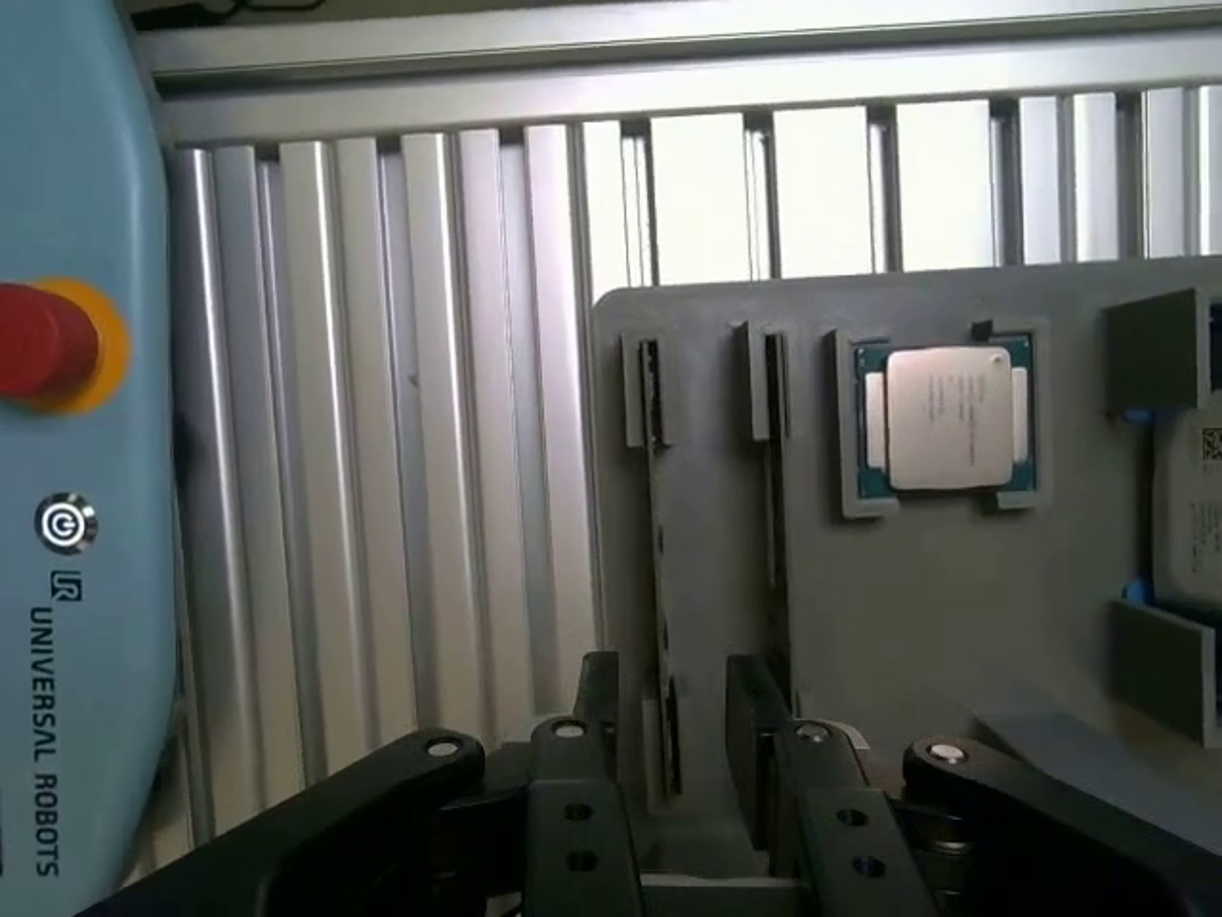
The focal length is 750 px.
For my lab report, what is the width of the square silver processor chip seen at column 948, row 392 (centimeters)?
It's about 3.8 centimeters across.
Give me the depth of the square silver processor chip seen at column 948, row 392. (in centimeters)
Somewhere near 22.3 centimeters.
